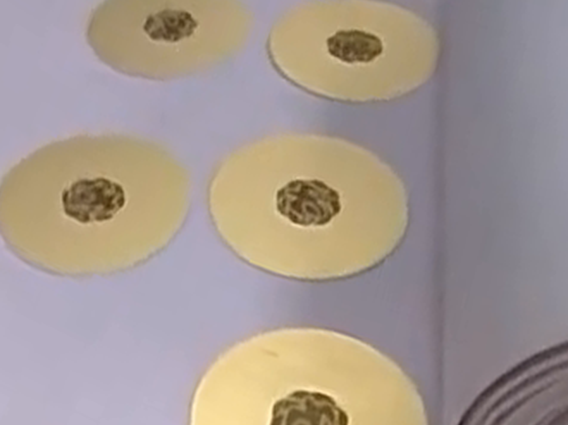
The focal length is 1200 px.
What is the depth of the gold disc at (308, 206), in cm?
37.0
